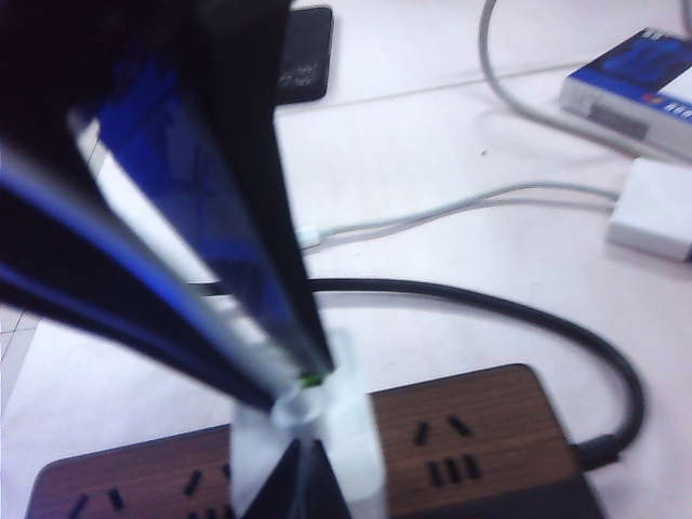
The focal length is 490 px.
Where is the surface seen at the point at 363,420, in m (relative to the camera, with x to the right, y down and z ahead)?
(0.003, 0.040, 0.121)

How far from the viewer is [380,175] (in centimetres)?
33.9

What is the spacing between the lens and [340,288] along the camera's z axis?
27.3 cm

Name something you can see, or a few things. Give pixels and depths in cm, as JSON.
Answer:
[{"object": "charger", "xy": [358, 446], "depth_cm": 11.6}]

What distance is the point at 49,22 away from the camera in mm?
73

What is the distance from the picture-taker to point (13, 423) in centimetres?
24.8

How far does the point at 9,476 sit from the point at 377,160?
27.7cm

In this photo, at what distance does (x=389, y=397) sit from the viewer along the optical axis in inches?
7.68

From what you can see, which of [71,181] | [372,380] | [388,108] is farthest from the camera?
[388,108]

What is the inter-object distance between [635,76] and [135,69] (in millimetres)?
341

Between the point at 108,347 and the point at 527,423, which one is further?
the point at 108,347

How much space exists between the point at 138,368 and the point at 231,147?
202 millimetres

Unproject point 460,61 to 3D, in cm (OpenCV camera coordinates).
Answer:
(9.4, -17.1, 43.0)

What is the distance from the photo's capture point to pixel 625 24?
43.1 centimetres

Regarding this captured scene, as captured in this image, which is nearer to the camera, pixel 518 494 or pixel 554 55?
pixel 518 494

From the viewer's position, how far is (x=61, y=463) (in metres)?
0.203

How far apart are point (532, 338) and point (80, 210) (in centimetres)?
21.4

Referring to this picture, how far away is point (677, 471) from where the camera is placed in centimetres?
19.1
